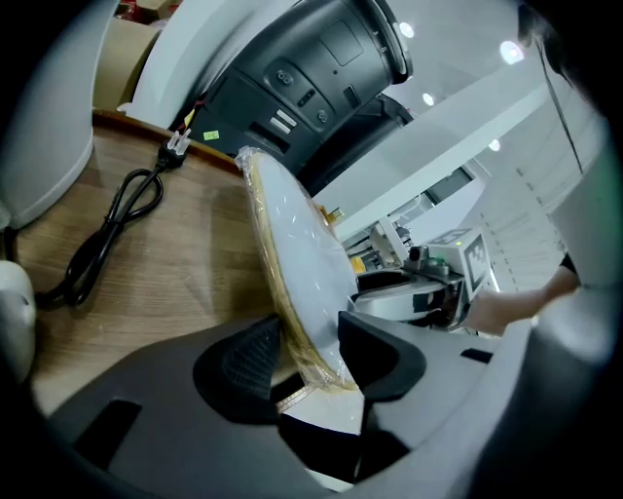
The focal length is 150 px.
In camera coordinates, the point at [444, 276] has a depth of 12 centimeters.
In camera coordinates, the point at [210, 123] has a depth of 39 centimeters.
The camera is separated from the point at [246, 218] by 17 centimeters.
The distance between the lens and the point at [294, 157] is 67 centimeters.
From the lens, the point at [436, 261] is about 14 centimeters away.
